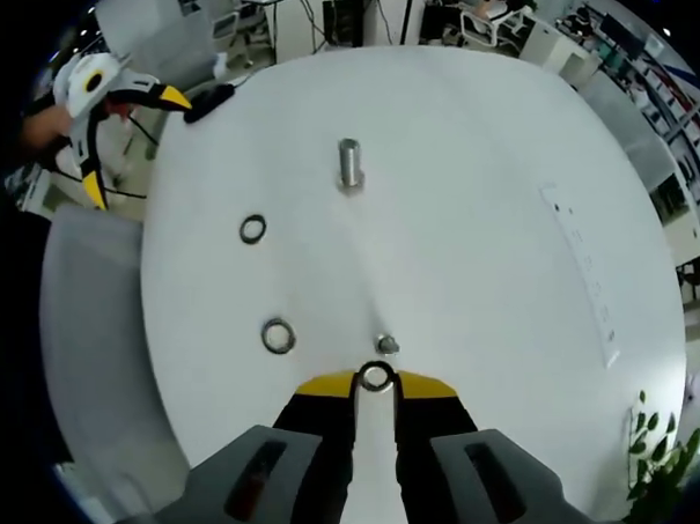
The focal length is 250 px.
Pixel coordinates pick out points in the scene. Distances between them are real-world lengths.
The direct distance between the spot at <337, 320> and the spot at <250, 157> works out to 0.235 m.
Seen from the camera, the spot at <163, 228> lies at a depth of 0.262 m.
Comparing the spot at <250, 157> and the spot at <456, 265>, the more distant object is the spot at <250, 157>.
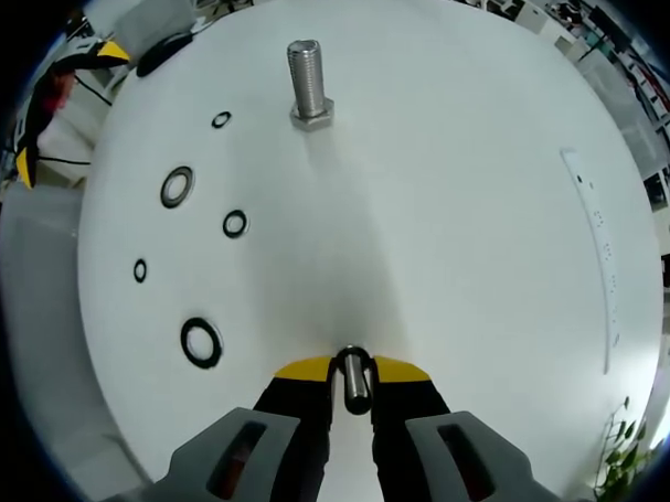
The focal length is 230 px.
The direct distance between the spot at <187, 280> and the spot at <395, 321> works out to 0.138 m.
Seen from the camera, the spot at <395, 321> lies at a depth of 0.129 m.
